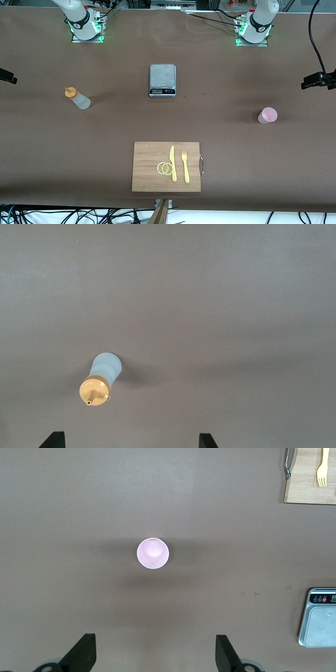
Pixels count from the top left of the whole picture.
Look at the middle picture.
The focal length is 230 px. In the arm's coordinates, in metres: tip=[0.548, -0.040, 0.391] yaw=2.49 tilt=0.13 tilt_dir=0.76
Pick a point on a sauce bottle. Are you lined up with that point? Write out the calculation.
Sauce bottle: pixel (100, 380)
Going straight down, the gripper lands at: (145, 340)
Gap right in the image ≈ -0.078 m
Gap up in the image ≈ -0.044 m
Image right, in the arm's axes = (cos(yaw), sin(yaw)) = (cos(2.49), sin(2.49)) = (-0.795, 0.606)
Image up, in the arm's axes = (-sin(yaw), cos(yaw)) = (-0.606, -0.795)
Move = gap right * image right + gap up * image up = -0.078 * (-0.795, 0.606) + (-0.044) * (-0.606, -0.795) = (0.089, -0.012) m
New position = tip + move = (0.548, -0.040) + (0.089, -0.012) = (0.637, -0.052) m
Distance to move = sqrt(0.089^2 + (-0.012)^2) = 0.090 m
Lined up (within 0.02 m)? 0.090 >= 0.02, so no
